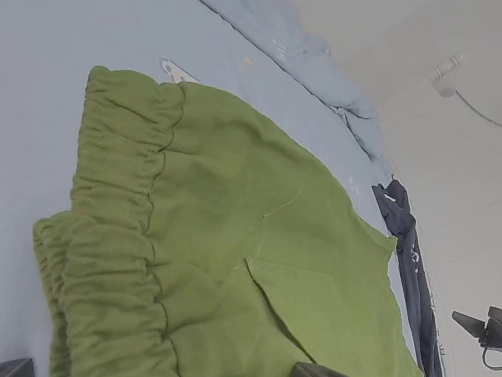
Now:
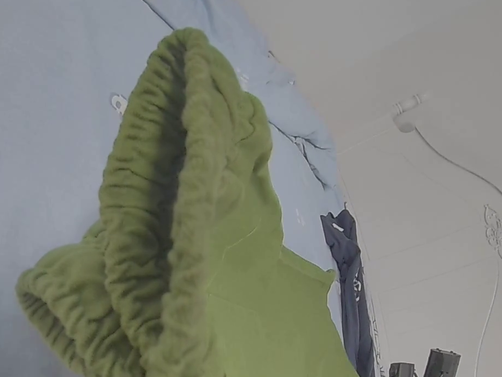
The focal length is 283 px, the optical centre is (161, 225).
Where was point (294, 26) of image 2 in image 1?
out of view
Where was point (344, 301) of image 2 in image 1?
[402, 272]
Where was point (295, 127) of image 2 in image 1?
[337, 97]
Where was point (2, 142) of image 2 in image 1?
[63, 97]
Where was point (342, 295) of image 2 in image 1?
[400, 266]
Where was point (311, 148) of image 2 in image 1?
[353, 118]
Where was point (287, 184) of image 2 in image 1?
[336, 152]
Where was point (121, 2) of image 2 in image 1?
out of view
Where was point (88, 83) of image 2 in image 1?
[137, 48]
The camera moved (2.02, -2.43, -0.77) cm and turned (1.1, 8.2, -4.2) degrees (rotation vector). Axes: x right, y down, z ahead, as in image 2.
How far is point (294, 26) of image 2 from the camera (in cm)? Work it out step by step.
In image 1: out of view, so can't triangulate
Estimated depth ≈ 123.9 cm
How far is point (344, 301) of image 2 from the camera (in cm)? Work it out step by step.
In image 1: (402, 272)
Lens distortion: too large to triangulate
Estimated depth ≈ 56.2 cm
